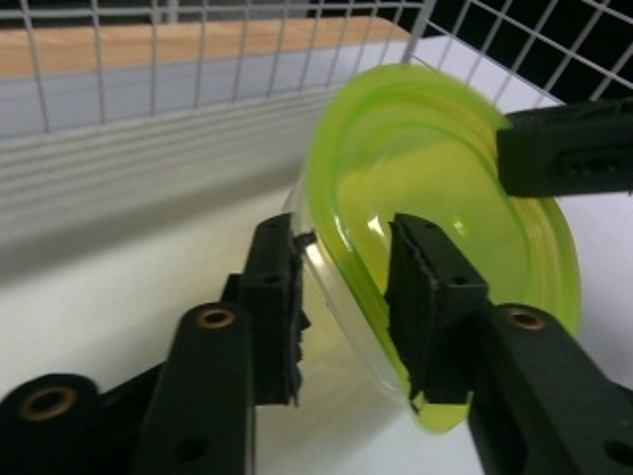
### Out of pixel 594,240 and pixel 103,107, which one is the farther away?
pixel 594,240

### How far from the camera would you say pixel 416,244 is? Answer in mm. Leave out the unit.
89

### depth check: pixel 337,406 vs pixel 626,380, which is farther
pixel 626,380

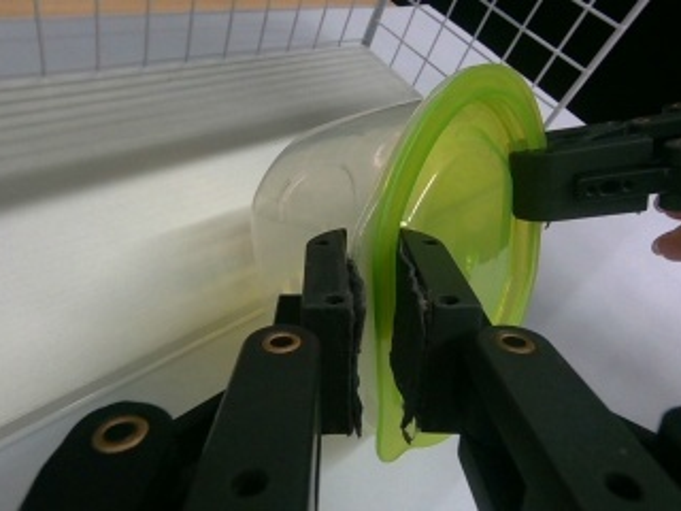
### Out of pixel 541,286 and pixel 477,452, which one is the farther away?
pixel 541,286

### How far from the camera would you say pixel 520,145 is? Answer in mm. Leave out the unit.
159

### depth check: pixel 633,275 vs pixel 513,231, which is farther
pixel 633,275

